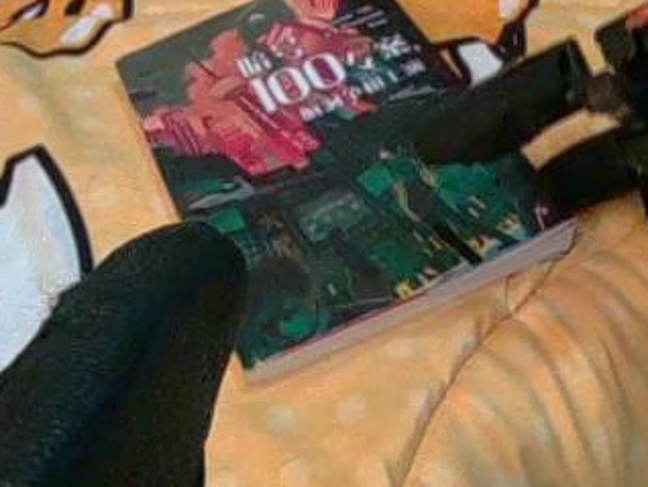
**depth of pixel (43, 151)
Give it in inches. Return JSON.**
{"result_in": 15.1}

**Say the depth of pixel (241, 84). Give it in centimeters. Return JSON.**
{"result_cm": 39.3}

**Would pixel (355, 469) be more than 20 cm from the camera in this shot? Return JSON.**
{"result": true}

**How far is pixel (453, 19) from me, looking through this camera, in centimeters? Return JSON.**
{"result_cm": 41.3}

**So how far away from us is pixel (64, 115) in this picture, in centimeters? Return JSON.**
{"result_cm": 39.8}

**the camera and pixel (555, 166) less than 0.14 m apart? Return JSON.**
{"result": false}

